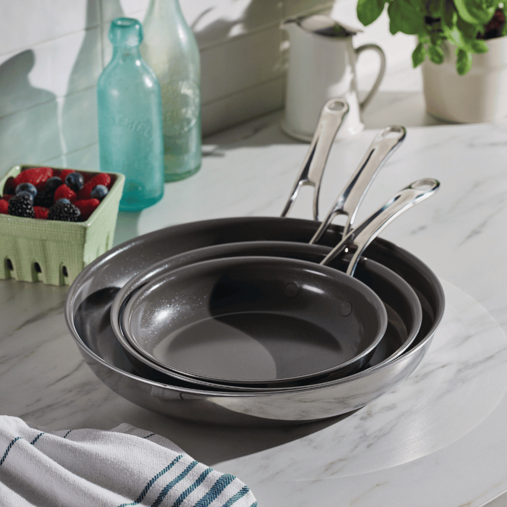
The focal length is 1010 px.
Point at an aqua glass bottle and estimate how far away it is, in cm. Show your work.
Location: (130, 118)
Endpoints: (121, 17), (139, 209)
Apparent size = √((139 − 121)² + (209 − 17)²) = 193 px
True size ≈ 19.1 cm
Depth = focal length × true size / apparent size = 1010 × 19.1 / 193 = 100.0 cm
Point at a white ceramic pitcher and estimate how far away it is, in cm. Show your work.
Location: (323, 74)
Endpoints: (310, 140), (326, 15)
Apparent size = √((326 − 310)² + (140 − 15)²) = 126 px
True size ≈ 14.7 cm
Depth = focal length × true size / apparent size = 1010 × 14.7 / 126 = 117.8 cm
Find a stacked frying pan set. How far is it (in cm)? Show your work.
Location: (263, 306)
Endpoints: (83, 352), (425, 266)
Apparent size = √((425 − 83)² + (352 − 266)²) = 353 px
True size ≈ 29.1 cm
Depth = focal length × true size / apparent size = 1010 × 29.1 / 353 = 83.3 cm
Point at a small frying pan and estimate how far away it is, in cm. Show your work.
Location: (251, 314)
Endpoints: (121, 339), (436, 187)
Apparent size = √((436 − 121)² + (339 − 187)²) = 350 px
True size ≈ 29.1 cm
Depth = focal length × true size / apparent size = 1010 × 29.1 / 350 = 84.0 cm
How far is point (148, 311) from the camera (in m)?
0.831
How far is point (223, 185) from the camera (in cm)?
111.7
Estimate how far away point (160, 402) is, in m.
0.714
